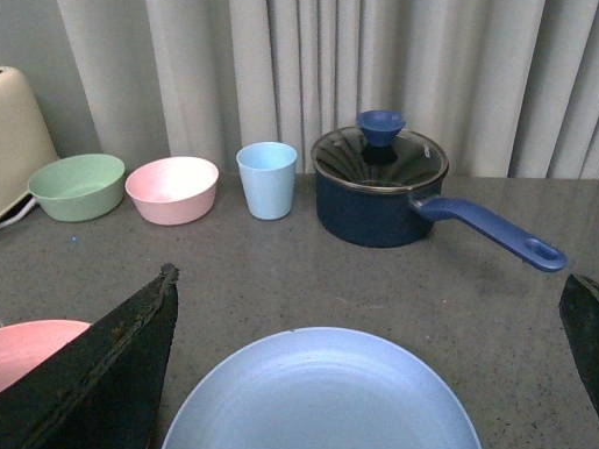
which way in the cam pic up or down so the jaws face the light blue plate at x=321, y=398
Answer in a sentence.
Go down.
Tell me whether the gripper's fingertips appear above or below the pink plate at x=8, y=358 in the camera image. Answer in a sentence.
The gripper's fingertips appear above the pink plate at x=8, y=358 in the camera image.
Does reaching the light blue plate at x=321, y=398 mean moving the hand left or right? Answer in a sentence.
I'd say left.
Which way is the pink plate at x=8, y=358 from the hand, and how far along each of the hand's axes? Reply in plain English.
To get to the pink plate at x=8, y=358: 27cm left, 25cm down and 18cm forward.
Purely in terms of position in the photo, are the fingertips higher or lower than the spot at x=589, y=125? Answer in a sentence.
In the photo, the fingertips appear lower than the spot at x=589, y=125.
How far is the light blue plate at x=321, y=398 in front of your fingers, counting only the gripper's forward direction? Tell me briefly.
16cm in the pointing direction.
